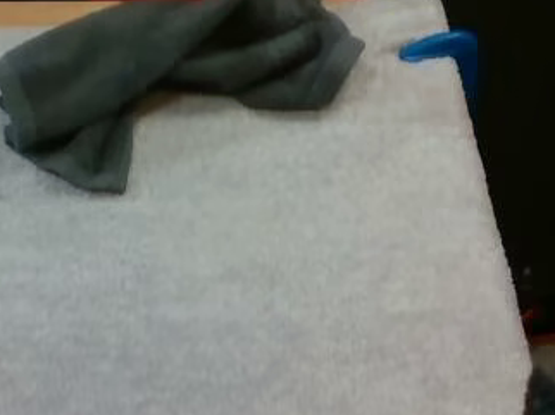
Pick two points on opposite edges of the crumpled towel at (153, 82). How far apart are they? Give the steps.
Real size ≈ 24.1 cm
Edge pixels: (6, 144), (328, 9)
Size in the image = sqrt((328 - 6)^2 + (144 - 9)^2) = 349 px
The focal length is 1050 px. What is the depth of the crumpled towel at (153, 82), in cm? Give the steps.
Depth = focal length * real size / size in the image = 1050 * 24.1 / 349 = 72.5 cm
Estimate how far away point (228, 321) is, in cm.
55.9
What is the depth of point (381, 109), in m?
0.690
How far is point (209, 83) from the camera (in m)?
0.701
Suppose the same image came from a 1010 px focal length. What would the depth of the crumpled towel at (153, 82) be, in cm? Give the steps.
Depth = focal length * real size / size in the image = 1010 * 24.1 / 349 = 69.7 cm
